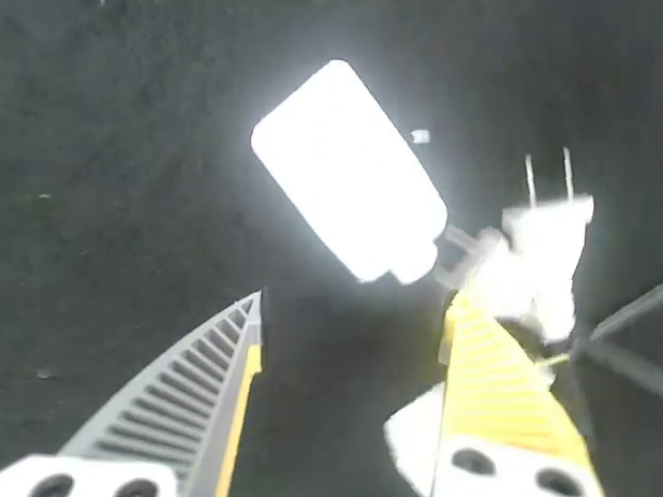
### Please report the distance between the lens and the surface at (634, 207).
15.8 centimetres

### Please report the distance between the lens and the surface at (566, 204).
14.5 centimetres

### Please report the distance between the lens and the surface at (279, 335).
15.7 centimetres

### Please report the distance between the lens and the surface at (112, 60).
12.7 centimetres

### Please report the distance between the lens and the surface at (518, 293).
14.8 centimetres

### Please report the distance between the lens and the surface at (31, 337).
15.4 centimetres

